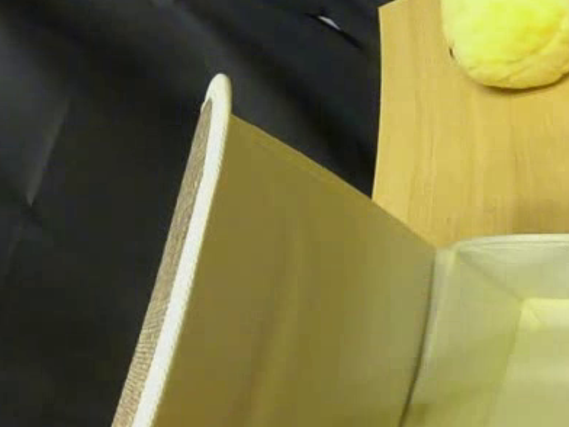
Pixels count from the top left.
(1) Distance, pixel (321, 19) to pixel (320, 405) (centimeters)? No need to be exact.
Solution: 92 centimeters.
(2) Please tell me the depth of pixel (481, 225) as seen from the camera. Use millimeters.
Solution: 480 millimeters.
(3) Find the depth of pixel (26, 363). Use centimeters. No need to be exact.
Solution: 65 centimeters.
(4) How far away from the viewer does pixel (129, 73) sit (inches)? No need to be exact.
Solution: 32 inches.
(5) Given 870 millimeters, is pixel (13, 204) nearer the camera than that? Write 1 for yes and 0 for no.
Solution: 1
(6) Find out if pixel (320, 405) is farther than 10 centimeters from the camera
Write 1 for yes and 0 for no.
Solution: 1
